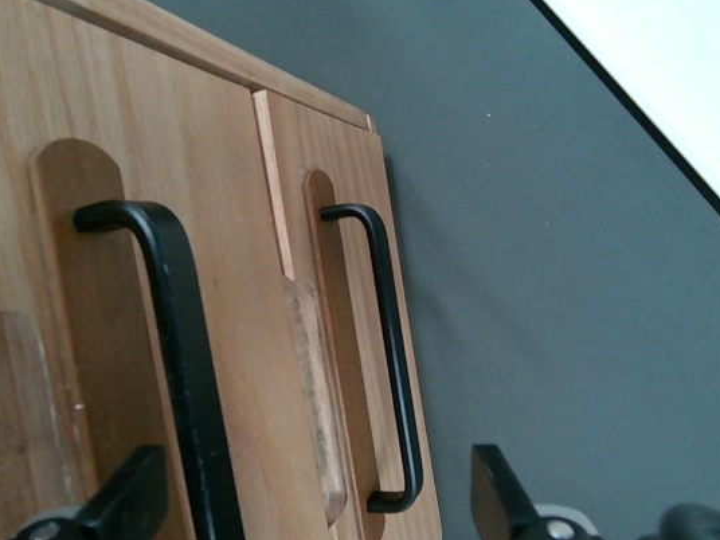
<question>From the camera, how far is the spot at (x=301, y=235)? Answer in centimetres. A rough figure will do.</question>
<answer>26</answer>
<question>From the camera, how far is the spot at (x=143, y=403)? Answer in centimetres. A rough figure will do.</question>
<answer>16</answer>
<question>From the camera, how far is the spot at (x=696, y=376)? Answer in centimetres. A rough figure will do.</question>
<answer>33</answer>
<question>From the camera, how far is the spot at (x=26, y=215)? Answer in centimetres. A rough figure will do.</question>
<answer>14</answer>
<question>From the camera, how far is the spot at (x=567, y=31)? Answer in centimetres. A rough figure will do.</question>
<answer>34</answer>
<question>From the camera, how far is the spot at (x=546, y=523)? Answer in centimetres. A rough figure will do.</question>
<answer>10</answer>
